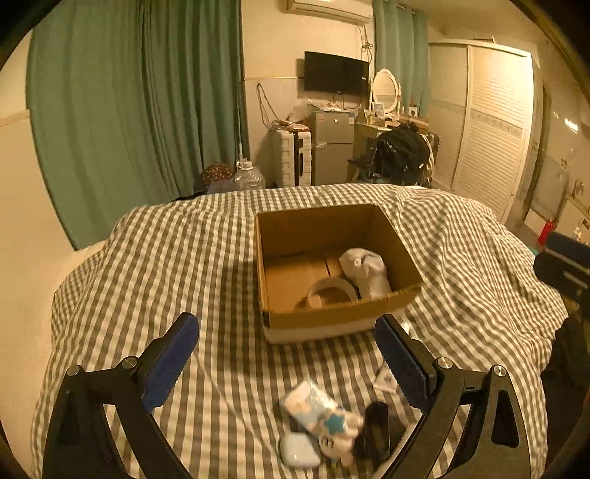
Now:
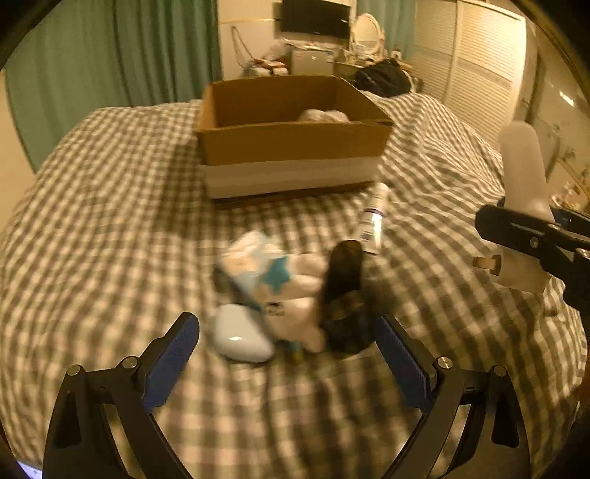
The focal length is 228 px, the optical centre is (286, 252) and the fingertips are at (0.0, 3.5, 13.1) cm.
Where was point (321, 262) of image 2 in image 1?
[358, 418]
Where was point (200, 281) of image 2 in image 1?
[266, 415]
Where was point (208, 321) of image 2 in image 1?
[276, 445]
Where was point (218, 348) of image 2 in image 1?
[285, 463]
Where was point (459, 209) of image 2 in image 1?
[462, 354]
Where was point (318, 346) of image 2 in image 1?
[349, 462]
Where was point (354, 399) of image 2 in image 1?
out of view
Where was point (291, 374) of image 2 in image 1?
[330, 476]
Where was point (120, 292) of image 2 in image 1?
[213, 436]
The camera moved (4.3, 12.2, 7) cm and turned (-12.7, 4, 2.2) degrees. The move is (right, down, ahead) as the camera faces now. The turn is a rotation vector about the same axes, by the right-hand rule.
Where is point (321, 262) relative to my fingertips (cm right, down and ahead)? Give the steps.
Match in image 1: (358, 418)
Lens distortion: too large to triangulate
Depth ≈ 15.4 cm
Right of the camera = (x - centre x) × depth / focal length = (321 - 286) × 15.4 / 228 = 2.4 cm
Down from the camera = (y - centre y) × depth / focal length = (262 - 252) × 15.4 / 228 = 0.7 cm
From the fingertips = (right, down, depth) - fingertips = (2.4, 0.7, 15.4) - (0.0, 3.5, 13.1) = (2.4, -2.8, 2.3) cm
Between the fingers? no
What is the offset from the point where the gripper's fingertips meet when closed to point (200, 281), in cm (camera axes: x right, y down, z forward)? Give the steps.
Match in image 1: (266, 415)
Lens distortion: too large to triangulate
Depth ≈ 19.4 cm
Right of the camera ≈ -7.7 cm
Down from the camera ≈ 2.7 cm
From the fingertips = (right, down, depth) - fingertips = (-7.7, 2.7, 19.4) - (0.0, 3.5, 13.1) = (-7.7, -0.8, 6.3) cm
Between the fingers? no
